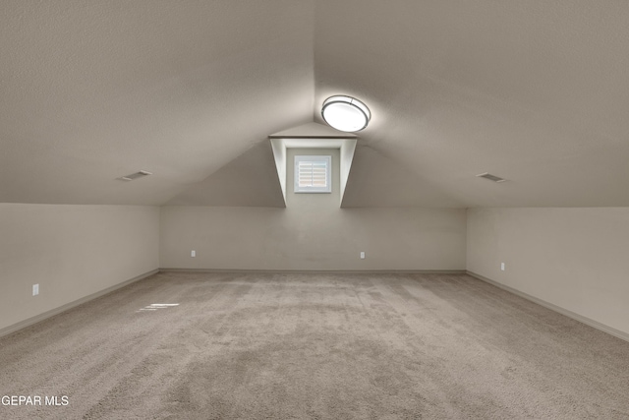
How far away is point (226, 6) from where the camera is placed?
1.42 metres

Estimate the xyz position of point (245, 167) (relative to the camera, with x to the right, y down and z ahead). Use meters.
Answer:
(-1.03, -0.63, 4.59)

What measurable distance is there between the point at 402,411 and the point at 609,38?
6.95 ft

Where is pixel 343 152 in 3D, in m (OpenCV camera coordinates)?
(0.50, -0.99, 5.36)

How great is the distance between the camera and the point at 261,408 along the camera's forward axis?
1.88 m

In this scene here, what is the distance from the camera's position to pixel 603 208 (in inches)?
127

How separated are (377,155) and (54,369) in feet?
12.9

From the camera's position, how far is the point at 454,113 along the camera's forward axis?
2.33 meters

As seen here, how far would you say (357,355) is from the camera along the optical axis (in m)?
2.57

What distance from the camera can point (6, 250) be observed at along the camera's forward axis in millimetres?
2955

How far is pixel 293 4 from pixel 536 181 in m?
2.90

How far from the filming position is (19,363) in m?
2.37

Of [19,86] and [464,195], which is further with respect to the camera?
[464,195]

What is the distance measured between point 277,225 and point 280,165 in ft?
4.31

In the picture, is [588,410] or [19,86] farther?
[588,410]

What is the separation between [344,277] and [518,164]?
11.4 ft

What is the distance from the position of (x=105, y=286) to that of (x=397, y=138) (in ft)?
14.5

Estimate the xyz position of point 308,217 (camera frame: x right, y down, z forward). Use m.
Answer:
(-0.12, 0.15, 5.90)

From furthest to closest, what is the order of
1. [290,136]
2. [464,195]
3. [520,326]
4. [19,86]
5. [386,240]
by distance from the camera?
1. [386,240]
2. [464,195]
3. [290,136]
4. [520,326]
5. [19,86]

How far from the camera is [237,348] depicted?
8.80 feet

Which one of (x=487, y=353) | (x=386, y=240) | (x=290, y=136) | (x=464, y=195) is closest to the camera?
(x=487, y=353)

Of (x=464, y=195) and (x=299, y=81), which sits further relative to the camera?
(x=464, y=195)

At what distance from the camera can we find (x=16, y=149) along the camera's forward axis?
2021 mm
